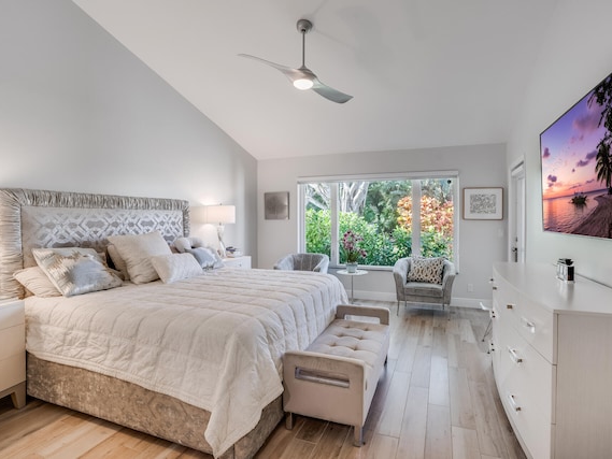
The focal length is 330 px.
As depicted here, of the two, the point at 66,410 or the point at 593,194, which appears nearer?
the point at 593,194

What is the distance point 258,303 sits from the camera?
2.26 meters

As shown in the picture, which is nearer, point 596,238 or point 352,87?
point 596,238

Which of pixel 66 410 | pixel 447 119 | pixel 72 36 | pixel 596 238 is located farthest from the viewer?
pixel 447 119

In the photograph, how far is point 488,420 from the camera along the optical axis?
2131 millimetres

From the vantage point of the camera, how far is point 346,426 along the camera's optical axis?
217 centimetres

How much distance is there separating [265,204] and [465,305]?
366 cm

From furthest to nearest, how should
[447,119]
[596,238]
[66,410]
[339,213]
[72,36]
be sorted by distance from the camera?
[339,213], [447,119], [72,36], [66,410], [596,238]

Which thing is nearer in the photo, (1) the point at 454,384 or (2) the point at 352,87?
(1) the point at 454,384

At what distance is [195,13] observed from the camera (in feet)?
10.5

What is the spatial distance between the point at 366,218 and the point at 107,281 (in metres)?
3.85

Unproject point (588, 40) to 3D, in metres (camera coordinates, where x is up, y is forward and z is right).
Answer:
(1.21, 2.05, 1.81)

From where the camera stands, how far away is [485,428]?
206 centimetres

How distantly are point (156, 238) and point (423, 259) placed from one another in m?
3.47

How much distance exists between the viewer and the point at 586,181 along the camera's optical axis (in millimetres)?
1869

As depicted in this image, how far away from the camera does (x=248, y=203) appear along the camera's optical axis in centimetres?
587

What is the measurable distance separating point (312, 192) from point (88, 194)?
11.1 feet

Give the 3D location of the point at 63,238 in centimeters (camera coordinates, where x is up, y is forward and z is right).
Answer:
(-8, 303, -212)

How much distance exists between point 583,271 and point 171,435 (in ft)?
8.93

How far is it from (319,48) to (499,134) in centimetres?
271

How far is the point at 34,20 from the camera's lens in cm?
293

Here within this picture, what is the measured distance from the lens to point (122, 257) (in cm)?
320

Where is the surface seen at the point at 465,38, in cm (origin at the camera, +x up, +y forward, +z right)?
(175, 297, 146)
